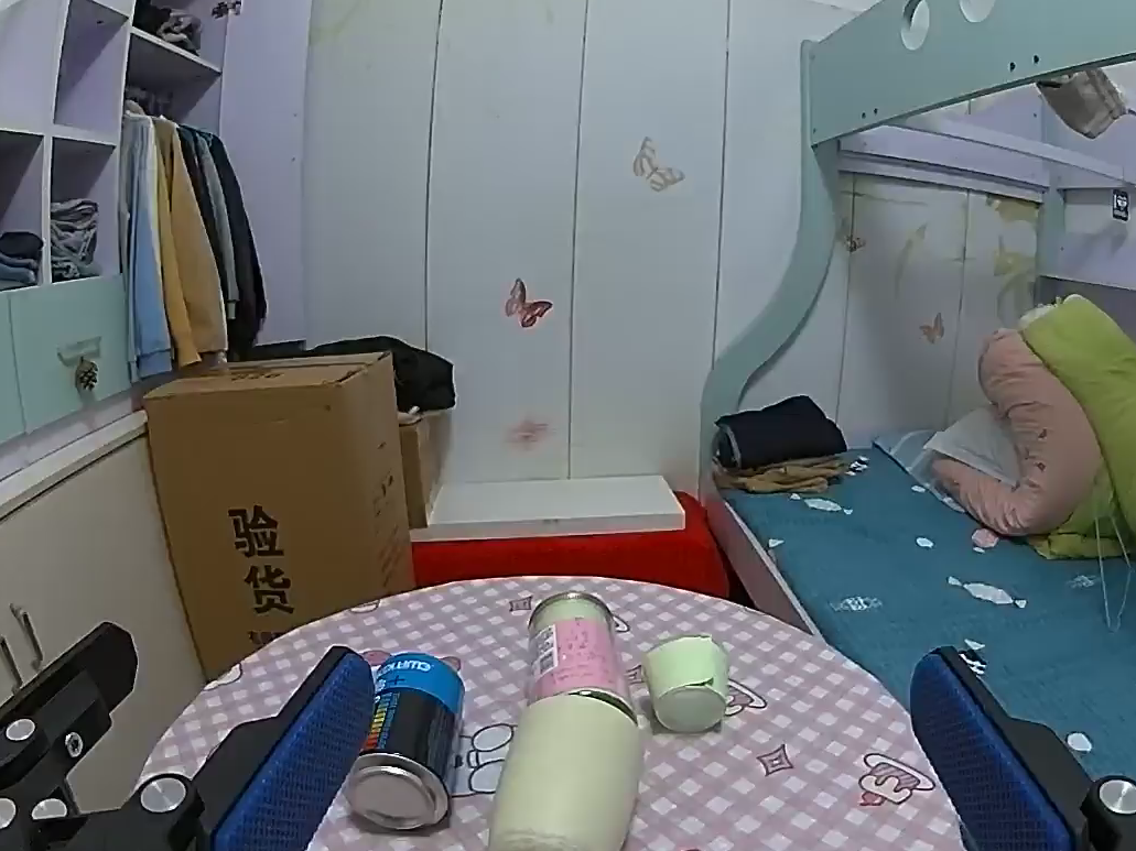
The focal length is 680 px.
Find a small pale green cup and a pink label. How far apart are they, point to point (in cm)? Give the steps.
Small pale green cup: at (689, 685), depth: about 43.9 cm
Pink label: at (575, 656), depth: about 43.9 cm
Difference across the image: about 7.9 cm
Depth difference = 43.9 - 43.9 = 0.0 cm
Total distance = sqrt(difference across the image^2 + depth difference^2) = sqrt(7.9^2 + 0.0^2) = 7.9 cm
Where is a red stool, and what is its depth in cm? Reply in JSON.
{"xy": [576, 553], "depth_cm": 157.6}
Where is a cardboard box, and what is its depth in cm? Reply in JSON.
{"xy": [290, 503], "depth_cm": 111.5}
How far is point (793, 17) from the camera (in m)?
1.629
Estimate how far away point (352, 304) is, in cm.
170.8
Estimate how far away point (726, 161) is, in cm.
174.7
